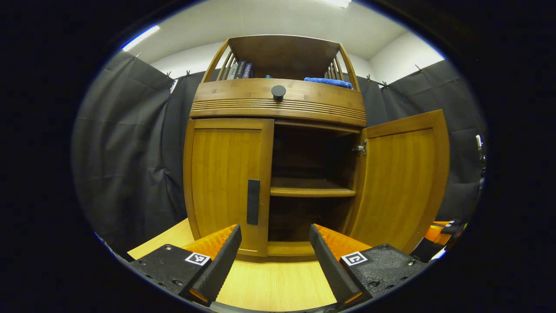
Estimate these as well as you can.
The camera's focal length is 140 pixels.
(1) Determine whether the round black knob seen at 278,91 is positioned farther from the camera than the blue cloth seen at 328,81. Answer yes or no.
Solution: No
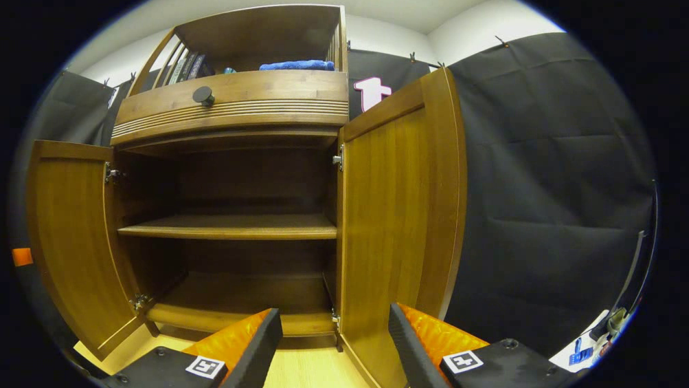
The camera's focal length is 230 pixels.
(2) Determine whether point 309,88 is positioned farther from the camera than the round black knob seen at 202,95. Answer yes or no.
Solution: Yes
